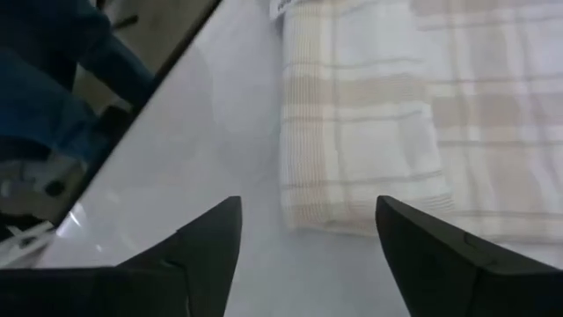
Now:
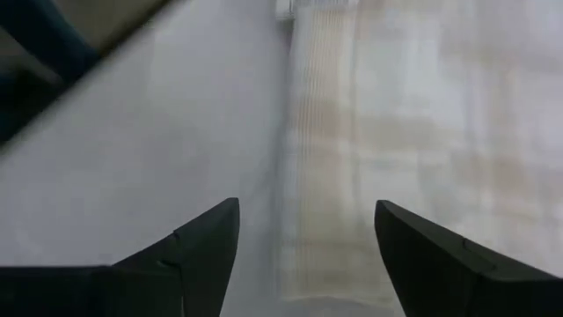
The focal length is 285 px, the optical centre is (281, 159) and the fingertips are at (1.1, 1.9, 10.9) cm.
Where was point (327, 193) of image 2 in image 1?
[313, 150]
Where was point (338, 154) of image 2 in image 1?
[322, 118]
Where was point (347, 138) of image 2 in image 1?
[331, 103]
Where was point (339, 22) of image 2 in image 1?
[317, 8]
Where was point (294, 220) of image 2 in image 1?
[287, 172]
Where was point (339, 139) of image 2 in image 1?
[323, 105]
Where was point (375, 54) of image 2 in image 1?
[353, 29]
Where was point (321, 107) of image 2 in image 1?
[306, 81]
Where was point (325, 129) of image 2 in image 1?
[310, 99]
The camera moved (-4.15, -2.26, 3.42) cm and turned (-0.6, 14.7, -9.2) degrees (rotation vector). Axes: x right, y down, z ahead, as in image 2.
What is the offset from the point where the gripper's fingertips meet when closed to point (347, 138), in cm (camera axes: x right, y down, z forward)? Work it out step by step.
Match in image 1: (331, 103)
Lens distortion: small
Without the rotation = (331, 103) rotated by (0.6, -14.7, 9.2) degrees = (266, 104)
Parallax in x = 266 − 347 = -81 px
Pixels from centre = 266 − 281 = -15 px
Depth = (focal length × move right − pixels from centre × move ahead) / parallax = (285 × (-4.15) − (-15) × 3.42) / (-81) = (-1182.75 − (-51.3)) / (-81) = -1131.45 / (-81) = 14.0 cm
Right of the camera = (x − centre x) × depth / focal length = (347 − 281) × 14.0 / 285 = 3.2 cm
Down from the camera = (y − centre y) × depth / focal length = (138 − 159) × 14.0 / 285 = -1.0 cm
Offset = (right, down, depth) − fingertips = (3.2, -1.0, 14.0) − (1.1, 1.9, 10.9) = (2.1, -2.9, 3.1) cm
Would the fingertips close on that exact spot? no
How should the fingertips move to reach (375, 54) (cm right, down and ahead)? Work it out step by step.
Match in image 1: (353, 29)
Lens distortion: small
Without the rotation = (353, 29) rotated by (0.6, -14.7, 9.2) degrees = (298, 38)
Parallax in x = 298 − 375 = -77 px
Pixels from centre = 298 − 281 = 17 px
Depth = (focal length × move right − pixels from centre × move ahead) / parallax = (285 × (-4.15) − 17 × 3.42) / (-77) = (-1182.75 − 58.14) / (-77) = -1240.89 / (-77) = 16.1 cm
Right of the camera = (x − centre x) × depth / focal length = (375 − 281) × 16.1 / 285 = 5.3 cm
Down from the camera = (y − centre y) × depth / focal length = (54 − 159) × 16.1 / 285 = -5.9 cm
Offset = (right, down, depth) − fingertips = (5.3, -5.9, 16.1) − (1.1, 1.9, 10.9) = (4.2, -7.8, 5.2) cm
Would the fingertips close on that exact spot? no
